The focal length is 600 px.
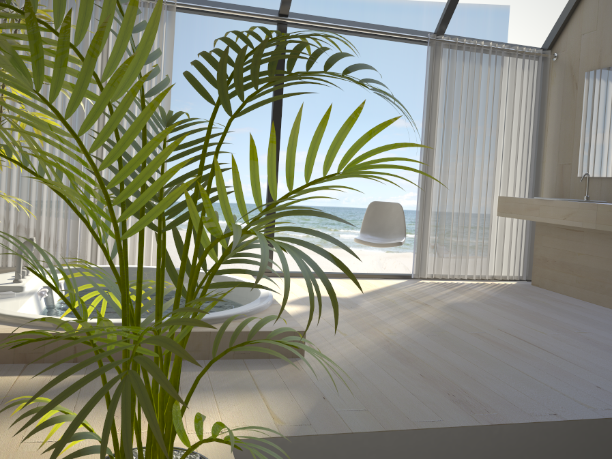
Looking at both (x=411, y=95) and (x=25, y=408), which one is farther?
(x=411, y=95)

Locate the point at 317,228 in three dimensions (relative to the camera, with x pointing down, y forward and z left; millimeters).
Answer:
(-41, 15442, -298)

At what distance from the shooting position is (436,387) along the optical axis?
249cm

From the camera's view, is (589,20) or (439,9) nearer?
(589,20)

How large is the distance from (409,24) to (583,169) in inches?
440

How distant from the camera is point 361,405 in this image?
7.34 ft

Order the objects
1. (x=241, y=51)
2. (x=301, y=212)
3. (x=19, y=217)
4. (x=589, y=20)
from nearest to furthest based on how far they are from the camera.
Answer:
(x=301, y=212), (x=241, y=51), (x=19, y=217), (x=589, y=20)

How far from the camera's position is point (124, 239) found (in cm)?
107

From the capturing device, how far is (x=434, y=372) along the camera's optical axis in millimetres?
2683

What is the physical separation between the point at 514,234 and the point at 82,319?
191 inches

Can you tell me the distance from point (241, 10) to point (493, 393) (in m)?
3.49

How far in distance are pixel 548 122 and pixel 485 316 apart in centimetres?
235

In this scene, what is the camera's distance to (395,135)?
15.3m

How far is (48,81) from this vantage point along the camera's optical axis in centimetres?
101

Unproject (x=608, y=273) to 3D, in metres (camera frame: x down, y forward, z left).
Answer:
(0.33, 4.47, -2.25)

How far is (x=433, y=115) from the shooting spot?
509cm

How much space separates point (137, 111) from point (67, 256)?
118cm

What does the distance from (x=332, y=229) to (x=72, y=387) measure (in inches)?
578

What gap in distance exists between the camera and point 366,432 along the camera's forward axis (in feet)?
6.57

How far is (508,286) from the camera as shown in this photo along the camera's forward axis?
523 cm

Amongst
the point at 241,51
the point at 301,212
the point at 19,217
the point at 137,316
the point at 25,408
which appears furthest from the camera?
the point at 19,217

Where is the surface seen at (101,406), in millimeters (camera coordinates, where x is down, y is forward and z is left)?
(595, 2089, 689)

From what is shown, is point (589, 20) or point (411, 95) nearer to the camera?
point (589, 20)
